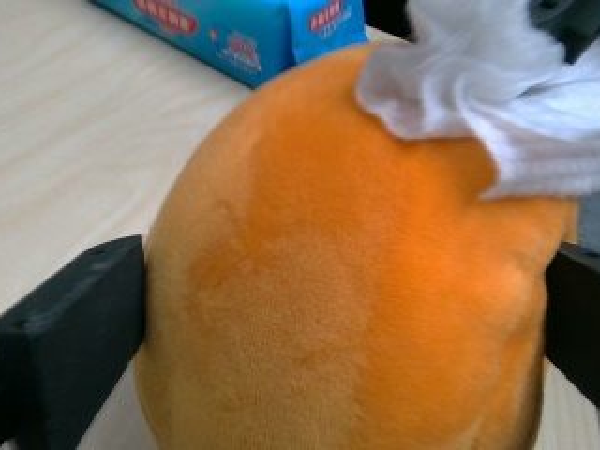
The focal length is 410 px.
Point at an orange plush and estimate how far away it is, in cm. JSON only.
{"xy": [345, 295], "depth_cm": 6.7}
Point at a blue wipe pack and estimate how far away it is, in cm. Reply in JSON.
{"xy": [252, 36], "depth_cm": 26.1}
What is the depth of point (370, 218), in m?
0.077
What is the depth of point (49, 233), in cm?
17.2
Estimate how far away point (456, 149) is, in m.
0.079
